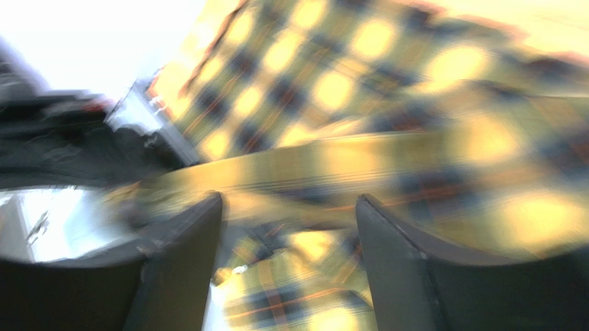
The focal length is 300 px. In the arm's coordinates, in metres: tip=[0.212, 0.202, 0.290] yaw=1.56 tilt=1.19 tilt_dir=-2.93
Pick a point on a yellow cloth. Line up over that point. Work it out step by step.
Yellow cloth: pixel (332, 90)
Spot straight below the gripper: (394, 222)
Offset right in the picture ≈ -0.077 m
Offset up in the picture ≈ 0.211 m
Picture right, in the arm's axes = (cos(yaw), sin(yaw)) = (cos(1.56), sin(1.56)) = (0.011, 1.000)
Picture up, in the arm's axes = (-sin(yaw), cos(yaw)) = (-1.000, 0.011)
Move = offset right * picture right + offset up * picture up = -0.077 * (0.011, 1.000) + 0.211 * (-1.000, 0.011) = (-0.212, -0.075) m
New position = tip + move = (0.212, 0.202) + (-0.212, -0.075) = (0.000, 0.127) m
Length of the move = sqrt((-0.212)^2 + (-0.075)^2) = 0.225 m
Lined up before moving (within 0.02 m)? 0.225 >= 0.02, so no
